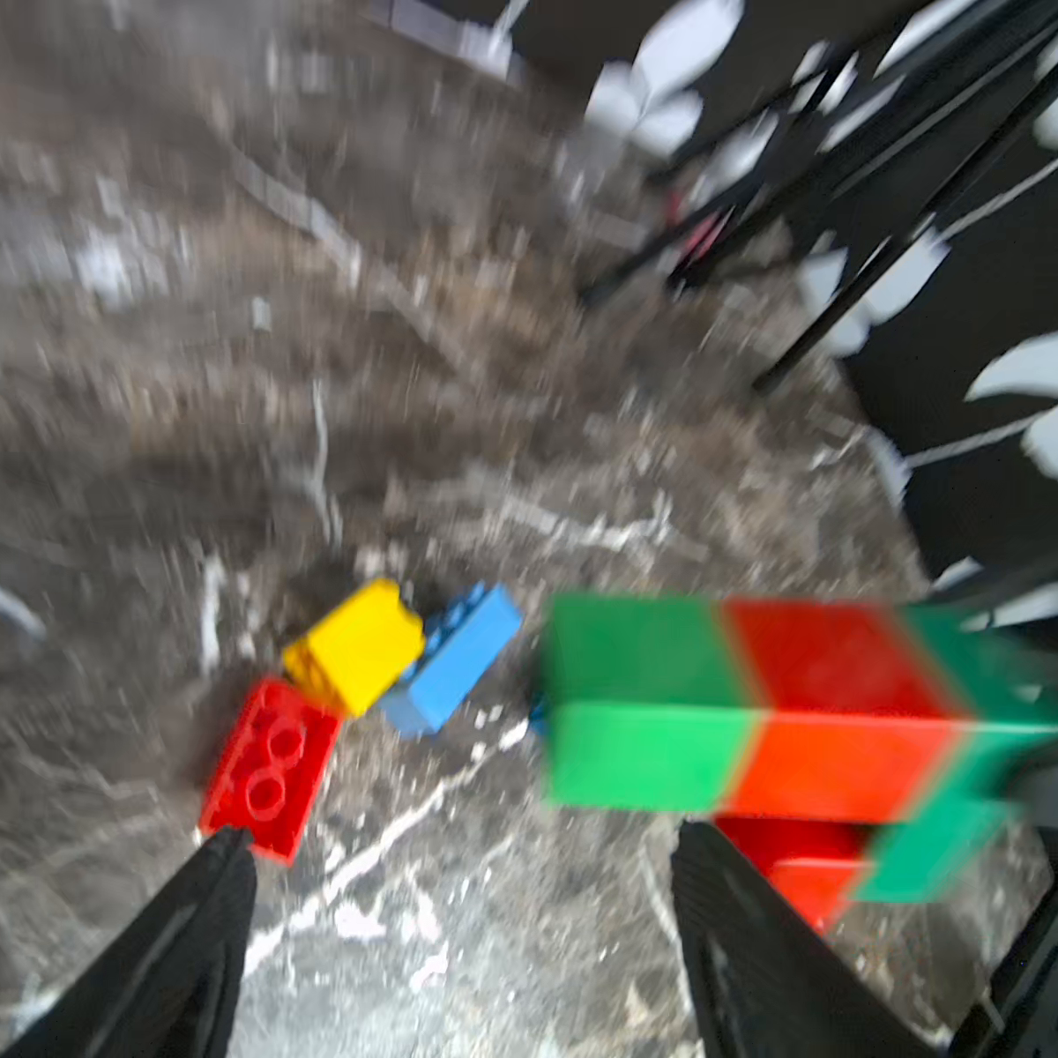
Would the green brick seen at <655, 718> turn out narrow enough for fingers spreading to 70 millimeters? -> yes
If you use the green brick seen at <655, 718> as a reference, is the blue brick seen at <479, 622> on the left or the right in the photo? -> left
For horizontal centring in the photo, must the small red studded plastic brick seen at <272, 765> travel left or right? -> right
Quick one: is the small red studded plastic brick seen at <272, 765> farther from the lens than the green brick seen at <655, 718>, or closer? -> farther
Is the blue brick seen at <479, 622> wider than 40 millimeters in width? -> no
